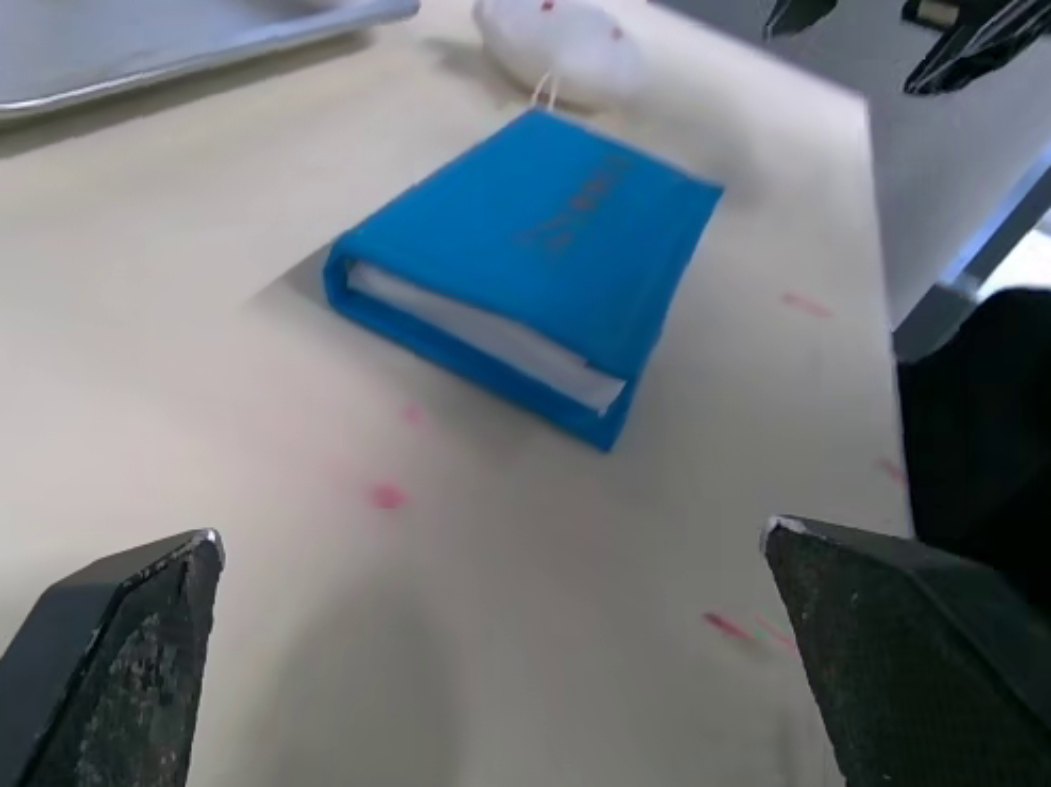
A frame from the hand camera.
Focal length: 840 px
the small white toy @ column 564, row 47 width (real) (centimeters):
4.4
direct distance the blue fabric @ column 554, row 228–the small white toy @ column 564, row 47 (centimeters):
18.2
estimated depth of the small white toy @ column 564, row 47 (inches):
14.9
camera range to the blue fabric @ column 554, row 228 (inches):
9.7
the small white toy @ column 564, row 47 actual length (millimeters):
83
